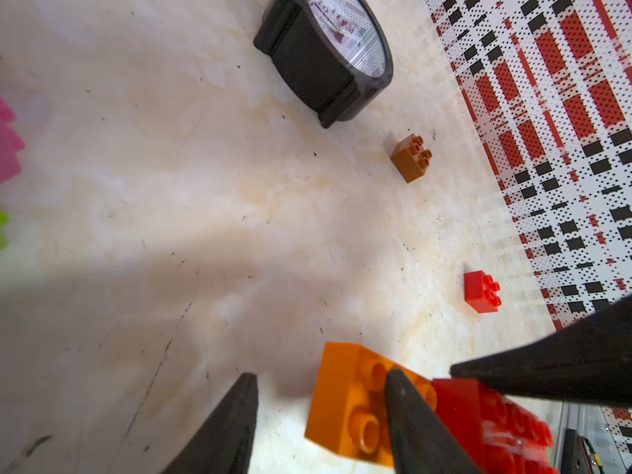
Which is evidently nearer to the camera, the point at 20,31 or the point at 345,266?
the point at 20,31

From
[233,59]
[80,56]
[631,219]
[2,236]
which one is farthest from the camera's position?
[631,219]

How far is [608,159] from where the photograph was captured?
0.430 meters

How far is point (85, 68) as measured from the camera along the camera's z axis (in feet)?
0.389

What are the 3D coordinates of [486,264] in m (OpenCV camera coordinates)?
(0.220, 0.033, 0.341)

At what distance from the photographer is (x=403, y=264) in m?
0.229

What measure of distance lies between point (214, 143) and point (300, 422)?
146 millimetres

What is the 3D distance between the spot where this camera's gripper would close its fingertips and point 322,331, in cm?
6.4

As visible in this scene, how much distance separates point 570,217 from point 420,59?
382 mm

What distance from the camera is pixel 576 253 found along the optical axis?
482mm

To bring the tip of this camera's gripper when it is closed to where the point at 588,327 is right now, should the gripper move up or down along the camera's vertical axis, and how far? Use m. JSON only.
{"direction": "up", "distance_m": 0.022}

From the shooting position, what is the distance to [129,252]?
0.364ft

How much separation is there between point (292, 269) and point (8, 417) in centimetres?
11.5

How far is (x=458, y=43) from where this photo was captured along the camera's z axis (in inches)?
21.49

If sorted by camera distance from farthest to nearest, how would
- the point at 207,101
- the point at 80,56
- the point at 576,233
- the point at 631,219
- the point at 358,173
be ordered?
1. the point at 576,233
2. the point at 631,219
3. the point at 358,173
4. the point at 207,101
5. the point at 80,56

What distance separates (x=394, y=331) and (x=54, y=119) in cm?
21.7

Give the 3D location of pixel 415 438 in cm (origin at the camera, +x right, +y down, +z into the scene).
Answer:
(2.5, 4.8, 6.8)

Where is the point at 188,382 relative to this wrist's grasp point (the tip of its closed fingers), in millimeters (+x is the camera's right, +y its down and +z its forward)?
(-54, 7, 16)

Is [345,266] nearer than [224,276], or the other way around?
[224,276]

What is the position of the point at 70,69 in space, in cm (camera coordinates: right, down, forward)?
(-10.5, -6.7, 11.5)

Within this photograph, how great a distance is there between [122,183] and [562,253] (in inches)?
26.31

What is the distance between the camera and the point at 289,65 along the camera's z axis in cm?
19.0

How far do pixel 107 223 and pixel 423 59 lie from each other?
0.460 metres

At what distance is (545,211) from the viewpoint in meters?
0.500

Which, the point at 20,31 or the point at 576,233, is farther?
the point at 576,233

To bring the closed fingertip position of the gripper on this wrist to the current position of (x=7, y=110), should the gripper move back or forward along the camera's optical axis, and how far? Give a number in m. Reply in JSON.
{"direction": "back", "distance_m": 0.017}

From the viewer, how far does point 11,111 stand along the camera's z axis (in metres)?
0.080
